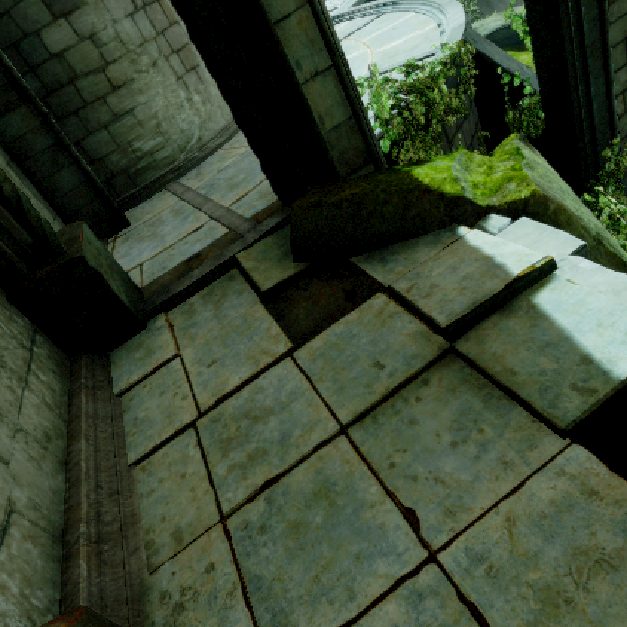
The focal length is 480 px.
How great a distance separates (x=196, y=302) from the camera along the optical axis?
4.48 meters

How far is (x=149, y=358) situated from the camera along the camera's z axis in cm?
403

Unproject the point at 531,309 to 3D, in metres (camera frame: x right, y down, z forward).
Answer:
(1.23, -0.03, 2.74)

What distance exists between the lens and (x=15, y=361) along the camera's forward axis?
3.37m

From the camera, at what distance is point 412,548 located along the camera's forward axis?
2.15 metres

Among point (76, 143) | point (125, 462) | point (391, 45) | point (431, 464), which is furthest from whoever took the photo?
point (391, 45)

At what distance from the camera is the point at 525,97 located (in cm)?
623

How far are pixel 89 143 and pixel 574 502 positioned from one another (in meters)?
8.01

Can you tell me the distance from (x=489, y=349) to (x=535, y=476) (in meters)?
0.72

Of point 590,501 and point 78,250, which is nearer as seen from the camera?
point 590,501

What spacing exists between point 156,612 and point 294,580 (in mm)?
728

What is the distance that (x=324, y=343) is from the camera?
3282 millimetres

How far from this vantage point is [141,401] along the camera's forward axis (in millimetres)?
3693

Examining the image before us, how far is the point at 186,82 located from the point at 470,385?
7625 mm

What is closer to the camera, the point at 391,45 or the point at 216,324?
the point at 216,324

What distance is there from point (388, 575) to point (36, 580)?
5.53 ft

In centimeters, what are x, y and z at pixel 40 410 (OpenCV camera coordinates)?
(-188, 66, 331)

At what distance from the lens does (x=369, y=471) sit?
2491mm

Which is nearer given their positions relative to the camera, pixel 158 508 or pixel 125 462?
pixel 158 508

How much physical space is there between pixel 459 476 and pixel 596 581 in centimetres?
62

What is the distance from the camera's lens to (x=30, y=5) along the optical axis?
6310 mm

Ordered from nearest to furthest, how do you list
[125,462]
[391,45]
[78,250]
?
[125,462]
[78,250]
[391,45]

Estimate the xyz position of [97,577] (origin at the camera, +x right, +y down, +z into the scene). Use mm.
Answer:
(-1118, 1344, 2554)
